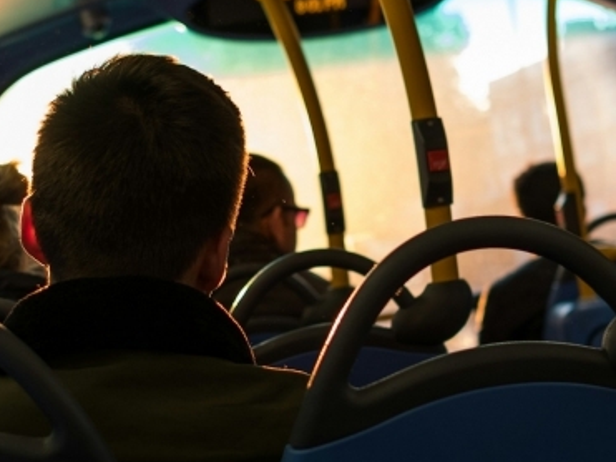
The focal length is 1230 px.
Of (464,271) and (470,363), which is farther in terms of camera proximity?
(464,271)

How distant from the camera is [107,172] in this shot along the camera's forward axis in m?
1.19

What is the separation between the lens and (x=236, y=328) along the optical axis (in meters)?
1.15

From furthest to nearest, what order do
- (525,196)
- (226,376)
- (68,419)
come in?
(525,196) → (226,376) → (68,419)

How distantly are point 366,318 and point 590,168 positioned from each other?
216 inches

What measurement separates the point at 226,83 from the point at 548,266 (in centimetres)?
258

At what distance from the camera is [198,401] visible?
105 cm

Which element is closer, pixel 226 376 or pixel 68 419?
pixel 68 419

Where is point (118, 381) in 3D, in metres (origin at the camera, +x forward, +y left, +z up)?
(1.04, 0.16, -0.13)

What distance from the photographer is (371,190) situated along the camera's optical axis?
5.85 metres

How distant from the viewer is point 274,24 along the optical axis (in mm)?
2611

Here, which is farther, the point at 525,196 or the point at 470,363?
the point at 525,196

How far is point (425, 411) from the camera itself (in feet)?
3.26

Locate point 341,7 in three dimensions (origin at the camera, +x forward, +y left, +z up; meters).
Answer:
(5.65, -0.15, 1.02)

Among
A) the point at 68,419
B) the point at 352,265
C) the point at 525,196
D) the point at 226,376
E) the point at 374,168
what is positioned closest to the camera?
the point at 68,419

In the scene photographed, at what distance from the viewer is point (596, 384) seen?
1.04 m

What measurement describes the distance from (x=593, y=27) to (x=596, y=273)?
17.9ft

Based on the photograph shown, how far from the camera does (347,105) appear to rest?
6.02 meters

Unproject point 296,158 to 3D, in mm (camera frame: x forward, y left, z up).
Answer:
(5654, 54, 331)

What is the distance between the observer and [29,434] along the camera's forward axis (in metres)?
0.98

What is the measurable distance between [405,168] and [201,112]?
480 centimetres

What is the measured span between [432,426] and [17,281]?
1300mm

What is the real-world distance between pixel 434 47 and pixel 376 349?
440cm
